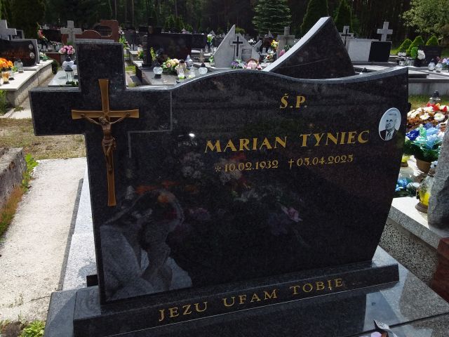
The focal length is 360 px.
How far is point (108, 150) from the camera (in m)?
0.970
